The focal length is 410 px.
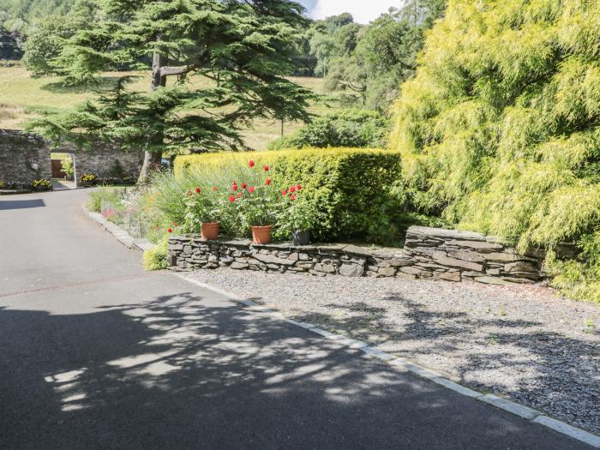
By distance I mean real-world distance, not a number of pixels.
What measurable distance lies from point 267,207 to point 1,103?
48.6 m

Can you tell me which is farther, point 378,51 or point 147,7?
point 378,51

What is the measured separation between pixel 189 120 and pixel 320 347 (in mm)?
15663

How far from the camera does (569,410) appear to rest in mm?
3123

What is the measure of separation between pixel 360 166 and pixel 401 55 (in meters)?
19.2

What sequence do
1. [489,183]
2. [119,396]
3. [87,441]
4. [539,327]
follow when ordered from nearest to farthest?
1. [87,441]
2. [119,396]
3. [539,327]
4. [489,183]

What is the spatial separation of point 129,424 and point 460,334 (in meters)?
3.46

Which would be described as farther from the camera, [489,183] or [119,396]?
[489,183]

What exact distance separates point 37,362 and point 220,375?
1.98m

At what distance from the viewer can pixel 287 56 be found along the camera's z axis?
18.5m

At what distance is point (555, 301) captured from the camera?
19.0 feet

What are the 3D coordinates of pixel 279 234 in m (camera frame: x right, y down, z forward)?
(-0.38, 0.18, 7.78)

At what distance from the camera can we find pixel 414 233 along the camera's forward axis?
22.8 ft

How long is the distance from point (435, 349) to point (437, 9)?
817 inches

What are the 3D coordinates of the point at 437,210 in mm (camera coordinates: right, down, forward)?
(2970, -315, 8836)

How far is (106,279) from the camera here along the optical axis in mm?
7738

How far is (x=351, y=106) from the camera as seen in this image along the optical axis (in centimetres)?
3272

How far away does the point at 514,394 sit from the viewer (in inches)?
132

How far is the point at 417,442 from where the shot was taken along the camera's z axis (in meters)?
2.79

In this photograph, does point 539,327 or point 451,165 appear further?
point 451,165

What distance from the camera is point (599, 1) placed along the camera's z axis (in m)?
5.90

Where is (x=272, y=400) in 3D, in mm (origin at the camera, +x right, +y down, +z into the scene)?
(-228, 1437, 3348)

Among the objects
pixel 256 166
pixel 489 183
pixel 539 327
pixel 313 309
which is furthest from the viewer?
pixel 256 166
